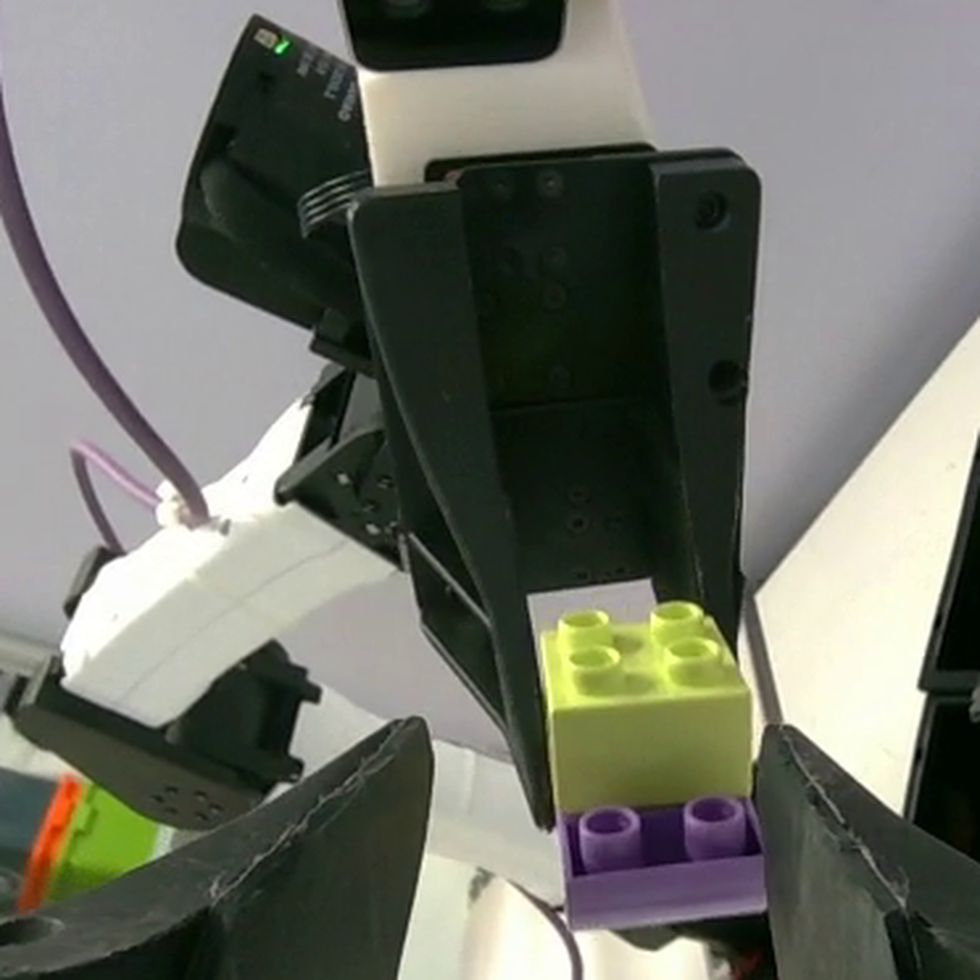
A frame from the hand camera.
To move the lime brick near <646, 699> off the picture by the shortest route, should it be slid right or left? Right.
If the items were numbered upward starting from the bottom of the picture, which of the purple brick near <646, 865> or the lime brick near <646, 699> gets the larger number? The lime brick.
